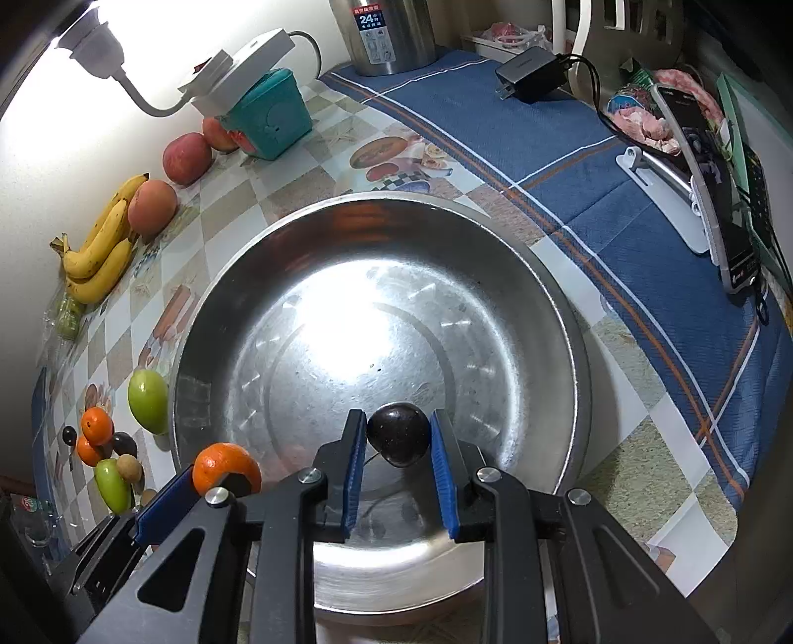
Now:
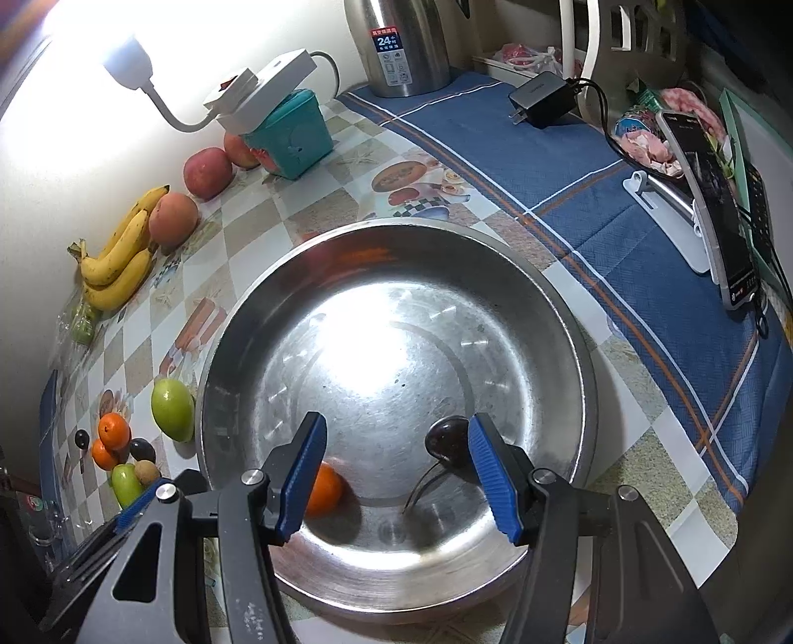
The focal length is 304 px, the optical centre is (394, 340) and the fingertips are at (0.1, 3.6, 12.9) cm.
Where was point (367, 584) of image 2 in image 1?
[344, 583]
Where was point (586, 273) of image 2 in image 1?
[577, 249]
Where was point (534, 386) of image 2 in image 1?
[521, 370]
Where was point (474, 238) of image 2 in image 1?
[454, 211]
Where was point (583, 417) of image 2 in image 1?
[575, 404]
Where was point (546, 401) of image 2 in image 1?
[534, 387]
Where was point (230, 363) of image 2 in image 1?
[202, 351]
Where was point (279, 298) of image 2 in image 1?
[252, 280]
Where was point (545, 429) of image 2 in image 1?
[534, 418]
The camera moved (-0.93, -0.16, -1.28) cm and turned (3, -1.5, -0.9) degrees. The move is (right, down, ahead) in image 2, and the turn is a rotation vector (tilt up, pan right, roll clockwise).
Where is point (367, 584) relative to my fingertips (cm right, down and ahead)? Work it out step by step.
Match in image 1: (344, 583)
Lens distortion: large, but it has little effect on this depth
With the camera's turn undone = (344, 583) rotated by (-3, 1.5, 0.9) degrees = (346, 608)
Parallax in y = 608 - 584 = 24 px
Pixels from centre = 608 - 340 = 268 px
Depth = (focal length · move down - pixels from centre · move ahead) / parallax = (304 · (-0.16) - 268 · (-1.28)) / 24 = (-48.64 - (-343.04)) / 24 = 294.4 / 24 = 12.3 cm
Right of the camera ≈ -1.5 cm
Down from the camera ≈ 13.0 cm
Offset = (right, down, depth) - fingertips = (-1.5, 13.0, 12.3) - (0.1, 3.6, 12.9) = (-1.6, 9.4, -0.6) cm
Would closing now pinch that exact spot? no
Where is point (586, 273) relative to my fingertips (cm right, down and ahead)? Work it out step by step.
Match in image 1: (577, 249)
Lens distortion: too large to triangulate
Depth by eye ≈ 17.4 cm
Right of the camera ≈ 13.0 cm
Down from the camera ≈ -4.6 cm
Offset = (right, down, depth) - fingertips = (13.0, -4.6, 17.4) - (0.1, 3.6, 12.9) = (12.9, -8.2, 4.5) cm
Would closing now pinch that exact spot? no
